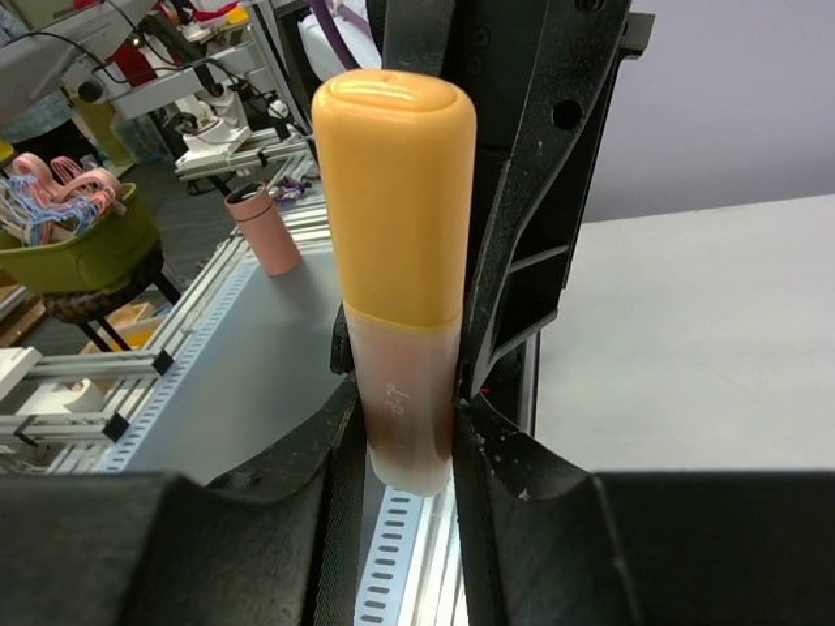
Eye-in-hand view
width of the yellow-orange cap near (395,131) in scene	22 millimeters.
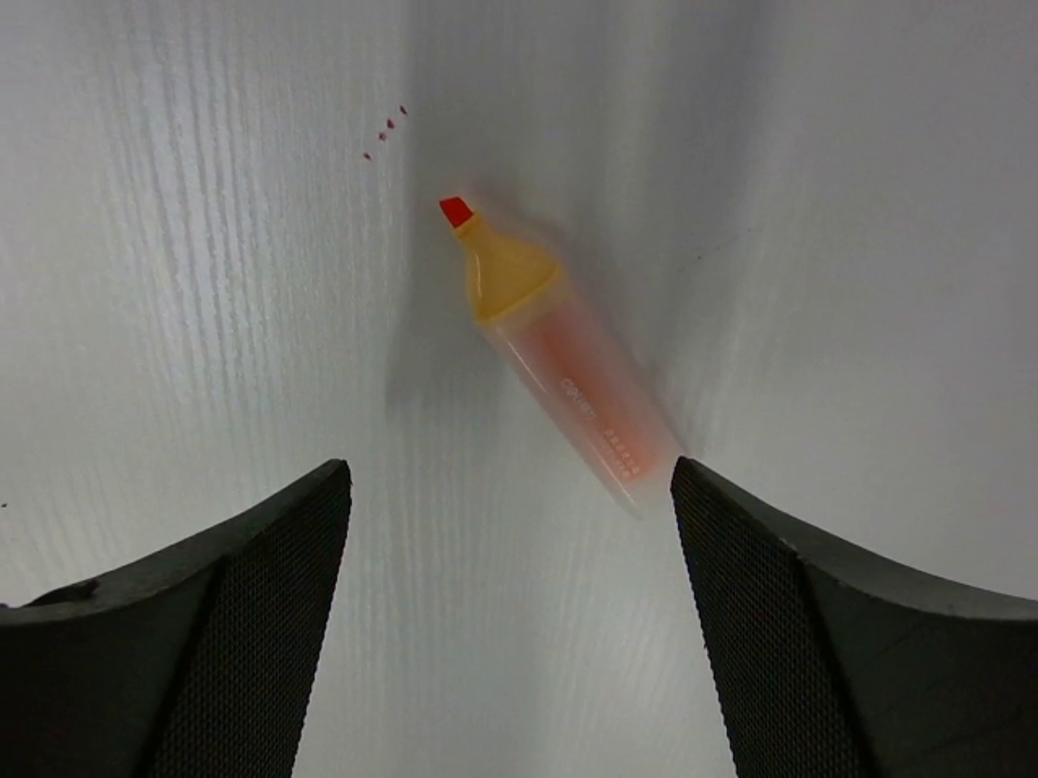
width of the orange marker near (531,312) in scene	24 millimeters.
